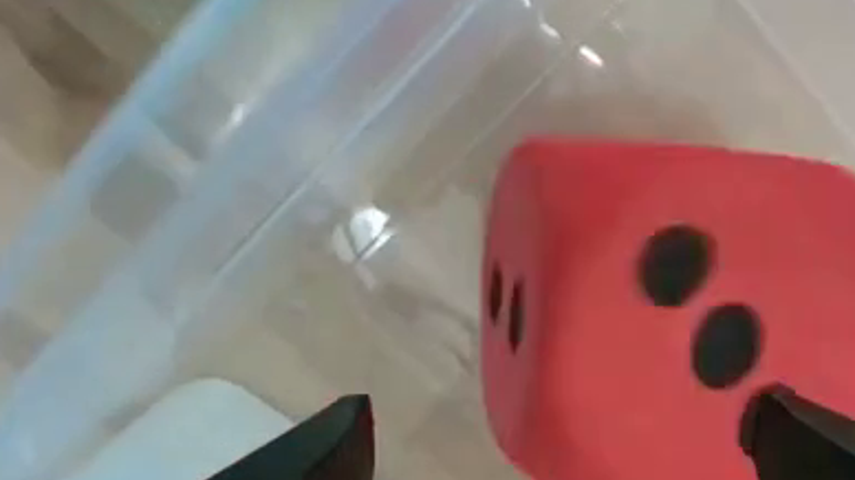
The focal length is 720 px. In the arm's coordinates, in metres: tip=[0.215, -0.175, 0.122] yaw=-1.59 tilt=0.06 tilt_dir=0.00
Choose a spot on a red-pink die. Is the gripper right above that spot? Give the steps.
Red-pink die: pixel (677, 326)
Where the gripper would land: (561, 338)
Error right in the image ≈ 0.025 m
Error up in the image ≈ 0.001 m
Image right, in the arm's axes = (cos(yaw), sin(yaw)) = (cos(-1.59), sin(-1.59)) = (-0.019, -1.000)
Image up, in the arm's axes = (-sin(yaw), cos(yaw)) = (1.000, -0.019)
Move = error right × image right + error up × image up = 0.025 × (-0.019, -1.000) + 0.001 × (1.000, -0.019) = (0.001, -0.025) m
Target = tip + move = (0.215, -0.175) + (0.001, -0.025) = (0.216, -0.200) m
Length of the move = √(0.001² + (-0.025)²) = 0.025 m
Lined up (within 0.02 m)? 0.025 ≥ 0.02, so no
